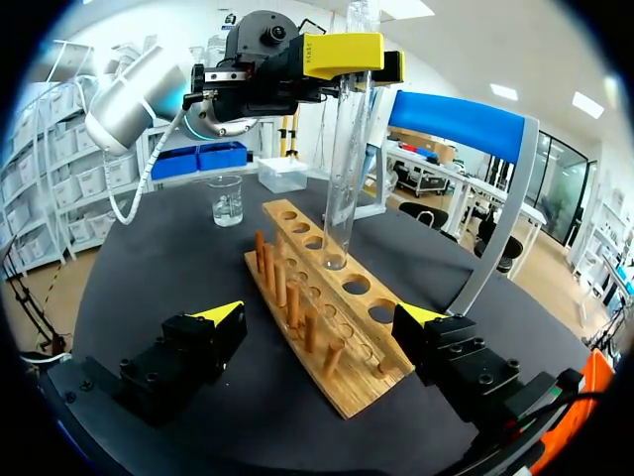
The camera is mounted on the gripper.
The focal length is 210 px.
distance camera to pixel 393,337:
11 cm
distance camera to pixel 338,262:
17 cm
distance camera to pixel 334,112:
244 cm
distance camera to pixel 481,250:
99 cm
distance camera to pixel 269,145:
208 cm
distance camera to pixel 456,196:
150 cm
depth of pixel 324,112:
233 cm
